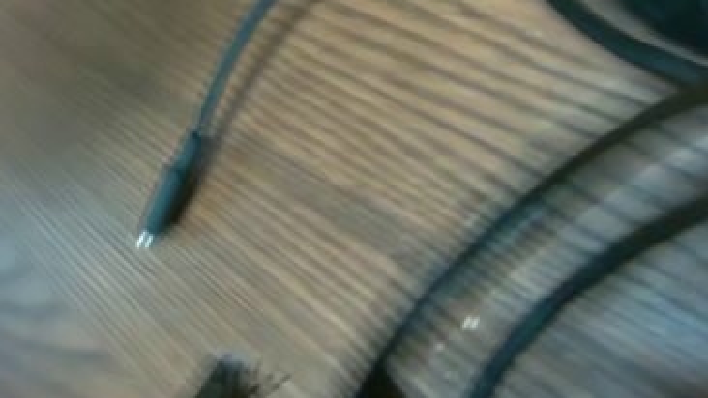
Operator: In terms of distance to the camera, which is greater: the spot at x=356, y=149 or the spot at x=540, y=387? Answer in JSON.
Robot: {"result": "spot at x=356, y=149"}
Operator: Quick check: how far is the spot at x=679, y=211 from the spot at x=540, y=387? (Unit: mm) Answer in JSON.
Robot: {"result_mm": 45}
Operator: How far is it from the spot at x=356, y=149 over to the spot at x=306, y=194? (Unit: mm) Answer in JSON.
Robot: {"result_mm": 20}
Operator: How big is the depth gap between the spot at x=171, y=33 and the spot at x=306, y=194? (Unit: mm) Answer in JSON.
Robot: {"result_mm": 38}
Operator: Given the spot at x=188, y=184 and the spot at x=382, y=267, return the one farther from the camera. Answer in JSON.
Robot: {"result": "spot at x=188, y=184"}
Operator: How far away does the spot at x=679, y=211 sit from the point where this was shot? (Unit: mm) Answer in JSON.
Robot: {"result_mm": 124}
